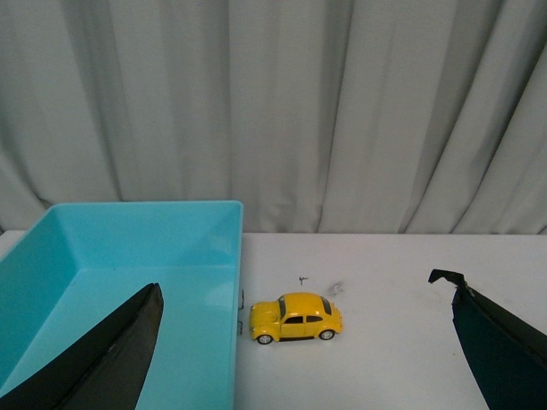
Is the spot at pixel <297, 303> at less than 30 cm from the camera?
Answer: nope
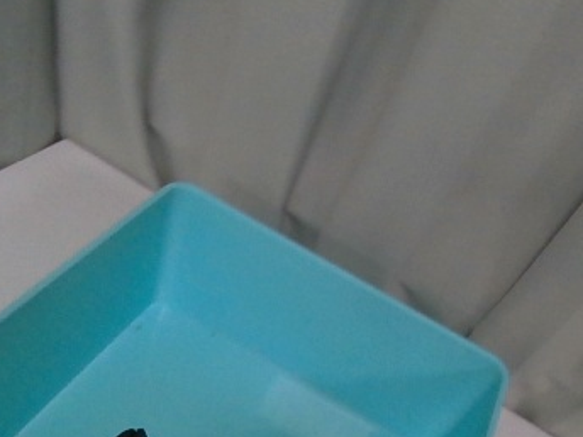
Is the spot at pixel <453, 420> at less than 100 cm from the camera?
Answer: yep
